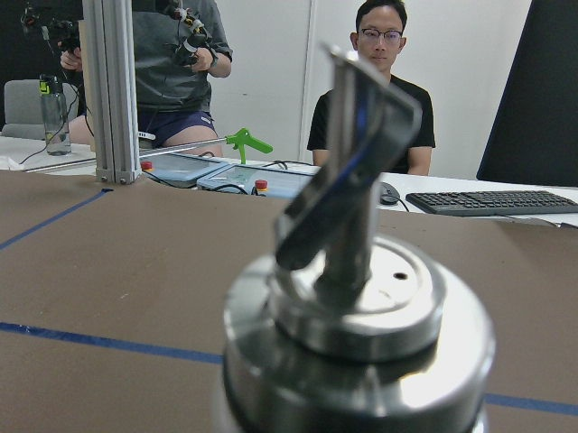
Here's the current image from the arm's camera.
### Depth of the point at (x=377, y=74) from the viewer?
The point at (x=377, y=74) sits about 12 cm away.

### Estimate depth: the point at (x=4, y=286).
That's 39 cm.

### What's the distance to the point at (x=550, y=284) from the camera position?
Its depth is about 46 cm.

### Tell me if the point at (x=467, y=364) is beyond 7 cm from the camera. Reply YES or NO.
YES.

